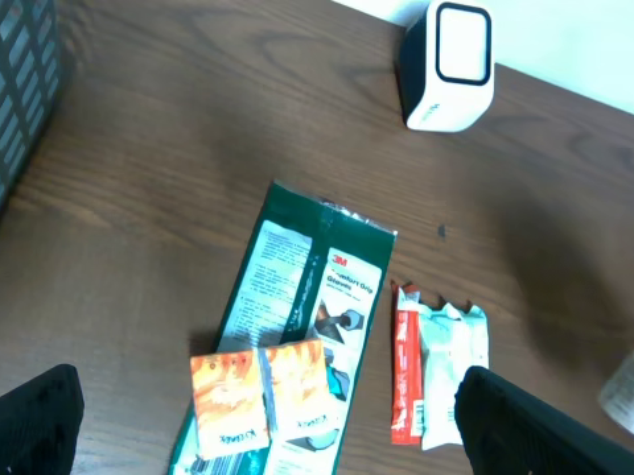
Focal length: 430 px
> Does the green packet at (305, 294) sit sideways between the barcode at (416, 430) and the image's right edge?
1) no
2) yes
1
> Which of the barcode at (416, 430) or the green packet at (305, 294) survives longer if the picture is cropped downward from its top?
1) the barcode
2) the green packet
1
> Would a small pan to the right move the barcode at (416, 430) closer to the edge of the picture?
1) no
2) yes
1
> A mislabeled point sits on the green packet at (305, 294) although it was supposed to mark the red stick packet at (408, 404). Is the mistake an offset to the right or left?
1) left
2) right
1
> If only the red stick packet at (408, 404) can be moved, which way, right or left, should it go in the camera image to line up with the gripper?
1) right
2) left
2
